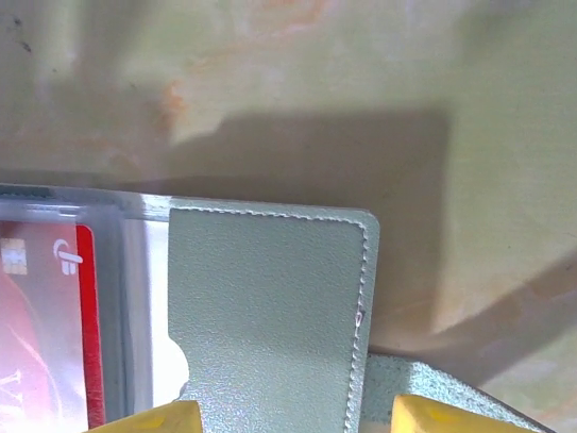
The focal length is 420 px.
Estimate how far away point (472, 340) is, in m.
0.12
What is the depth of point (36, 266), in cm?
12.4
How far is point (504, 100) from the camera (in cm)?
10.2
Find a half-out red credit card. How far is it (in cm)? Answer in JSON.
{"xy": [24, 387], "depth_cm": 13.2}
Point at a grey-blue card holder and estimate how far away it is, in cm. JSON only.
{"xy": [270, 282], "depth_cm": 11.4}
